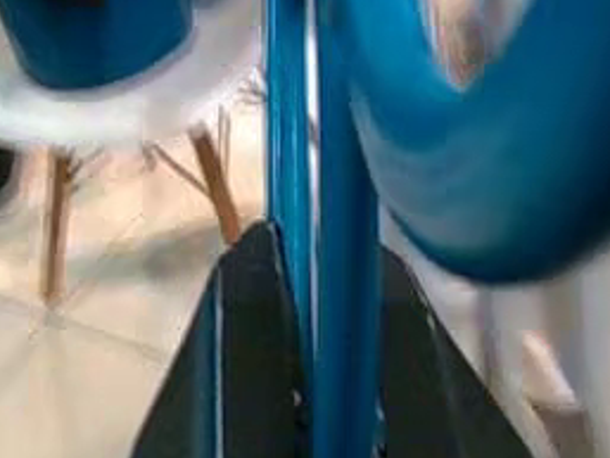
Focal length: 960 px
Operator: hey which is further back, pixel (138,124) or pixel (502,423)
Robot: pixel (138,124)
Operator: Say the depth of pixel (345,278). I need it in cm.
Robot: roughly 6.6 centimeters
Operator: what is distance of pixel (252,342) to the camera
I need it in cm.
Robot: roughly 8.2 centimeters
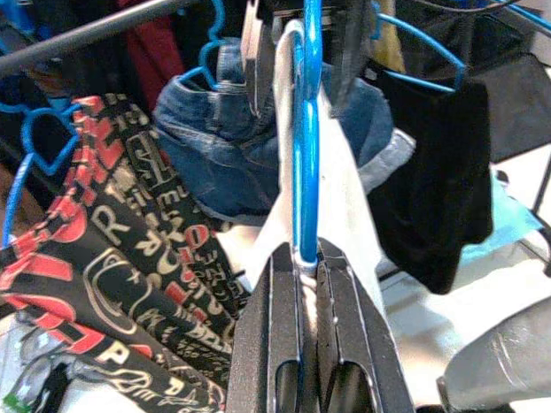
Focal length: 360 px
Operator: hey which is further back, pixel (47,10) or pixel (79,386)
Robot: pixel (79,386)
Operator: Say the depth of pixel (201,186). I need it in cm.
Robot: roughly 57.9 centimeters
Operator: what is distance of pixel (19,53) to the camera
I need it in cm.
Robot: roughly 35.7 centimeters
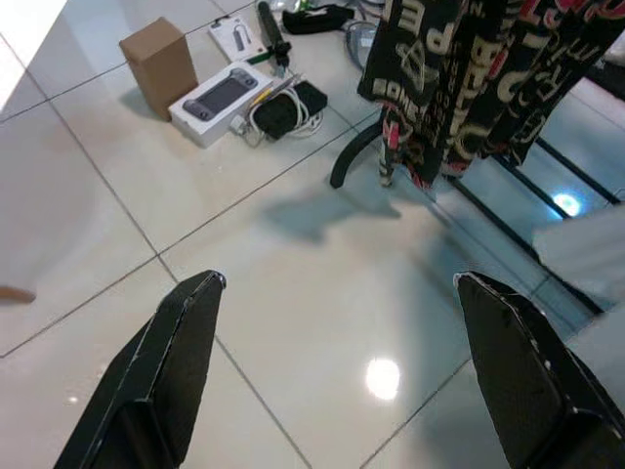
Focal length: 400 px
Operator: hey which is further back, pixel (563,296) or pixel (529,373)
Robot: pixel (563,296)
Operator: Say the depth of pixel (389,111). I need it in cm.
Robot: roughly 56.1 centimeters
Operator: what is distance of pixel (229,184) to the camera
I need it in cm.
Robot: roughly 89.0 centimeters
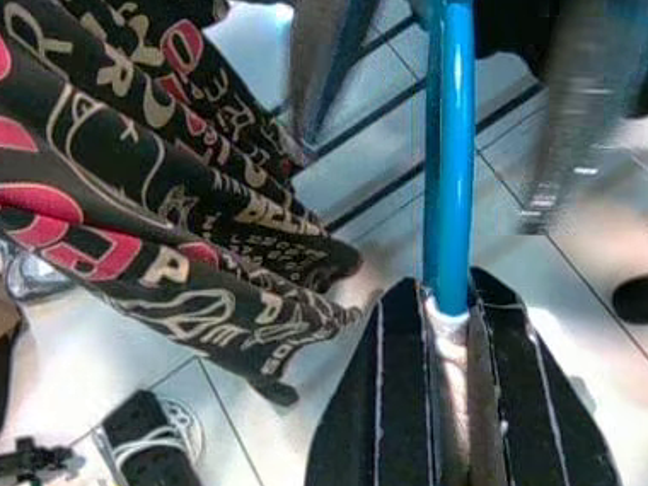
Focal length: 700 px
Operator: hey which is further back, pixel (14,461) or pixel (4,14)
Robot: pixel (14,461)
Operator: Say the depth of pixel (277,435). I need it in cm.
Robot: roughly 100.8 centimeters
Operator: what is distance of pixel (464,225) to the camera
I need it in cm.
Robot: roughly 8.9 centimeters
